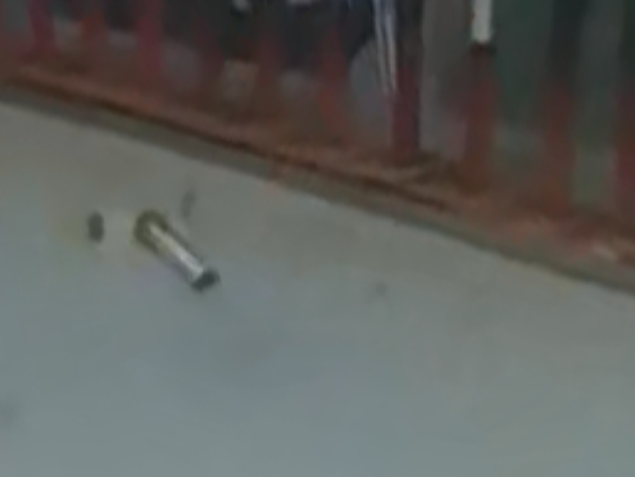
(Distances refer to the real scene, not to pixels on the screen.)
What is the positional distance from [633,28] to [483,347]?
205 mm

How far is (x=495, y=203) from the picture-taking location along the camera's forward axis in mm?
1212

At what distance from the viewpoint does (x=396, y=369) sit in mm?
1058

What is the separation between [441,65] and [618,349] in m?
0.256

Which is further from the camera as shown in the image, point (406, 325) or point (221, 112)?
point (221, 112)

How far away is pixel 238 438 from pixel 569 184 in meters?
0.262

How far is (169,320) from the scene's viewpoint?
106.3cm

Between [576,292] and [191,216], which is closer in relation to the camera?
[576,292]

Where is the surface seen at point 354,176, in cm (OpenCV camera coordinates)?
(2.5, -4.2, 124.3)

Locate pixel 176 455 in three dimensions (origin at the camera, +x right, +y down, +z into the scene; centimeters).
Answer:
(-8.5, 13.1, 109.5)

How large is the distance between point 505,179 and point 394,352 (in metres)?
0.180

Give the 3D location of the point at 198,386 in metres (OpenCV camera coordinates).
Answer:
(-0.070, 0.088, 1.073)

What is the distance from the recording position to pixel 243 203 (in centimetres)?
123.5

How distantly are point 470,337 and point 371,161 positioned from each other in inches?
7.53

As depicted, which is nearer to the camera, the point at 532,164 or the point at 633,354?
the point at 633,354

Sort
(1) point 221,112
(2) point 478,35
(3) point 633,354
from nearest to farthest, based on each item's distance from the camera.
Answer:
(3) point 633,354 < (2) point 478,35 < (1) point 221,112

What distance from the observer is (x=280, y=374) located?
1083 millimetres

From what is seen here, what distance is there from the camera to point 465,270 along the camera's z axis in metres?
1.184

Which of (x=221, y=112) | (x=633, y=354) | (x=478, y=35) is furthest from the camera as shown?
(x=221, y=112)

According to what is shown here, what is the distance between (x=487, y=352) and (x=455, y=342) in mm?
22

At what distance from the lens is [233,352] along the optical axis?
1079 mm

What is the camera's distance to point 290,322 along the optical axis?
1.101 metres

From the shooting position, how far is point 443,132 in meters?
1.243
